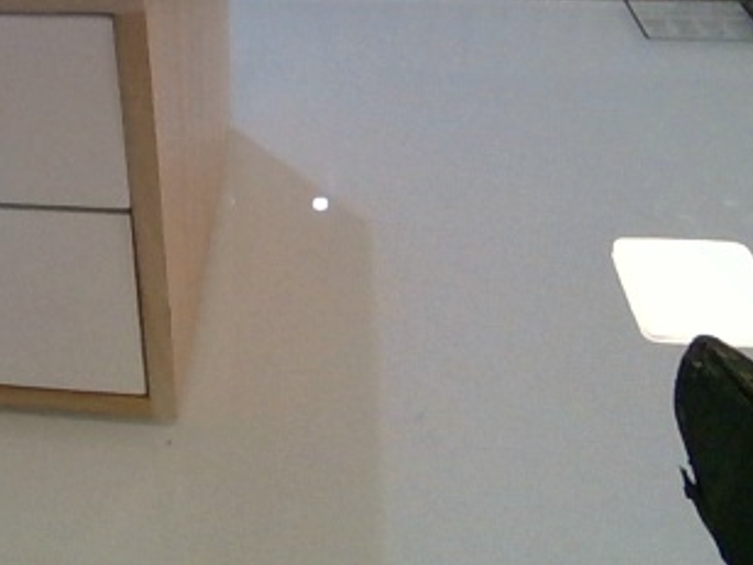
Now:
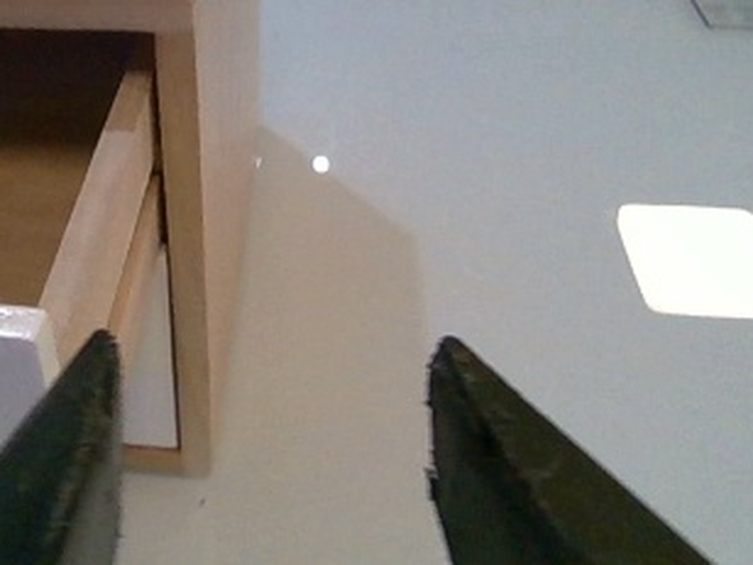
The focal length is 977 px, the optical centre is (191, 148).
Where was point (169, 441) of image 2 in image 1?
[137, 387]
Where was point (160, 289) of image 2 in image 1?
[125, 243]
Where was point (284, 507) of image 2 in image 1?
[242, 448]
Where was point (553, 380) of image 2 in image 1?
[489, 343]
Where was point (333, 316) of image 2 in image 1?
[293, 292]
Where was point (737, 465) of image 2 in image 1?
[649, 412]
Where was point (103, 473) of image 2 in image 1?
on the gripper
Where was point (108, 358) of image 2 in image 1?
on the gripper
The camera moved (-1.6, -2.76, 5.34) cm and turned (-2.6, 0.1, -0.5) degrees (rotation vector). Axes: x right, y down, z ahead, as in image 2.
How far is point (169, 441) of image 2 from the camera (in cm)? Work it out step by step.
Match in image 1: (137, 387)
Lens distortion: small
With the camera's turn undone = (137, 387) rotated by (2.6, -0.1, 0.5) degrees = (134, 340)
Disparity in y = 340 - 441 = -101 px
Pixels from centre = 340 - 148 = 192 px
Depth = (focal length · move down - pixels from centre · move ahead) / disparity = (977 · (-2.76) - 192 · 5.34) / (-101) = (-2696.52 - 1025.28) / (-101) = -3721.8 / (-101) = 36.8 cm
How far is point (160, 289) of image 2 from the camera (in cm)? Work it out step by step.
Match in image 1: (125, 243)
Lens distortion: small
With the camera's turn undone = (125, 243) rotated by (2.6, -0.1, 0.5) degrees = (123, 198)
Disparity in y = 198 - 289 = -91 px
Pixels from centre = 198 - 148 = 50 px
Depth = (focal length · move down - pixels from centre · move ahead) / disparity = (977 · (-2.76) - 50 · 5.34) / (-91) = (-2696.52 - 267) / (-91) = -2963.52 / (-91) = 32.6 cm
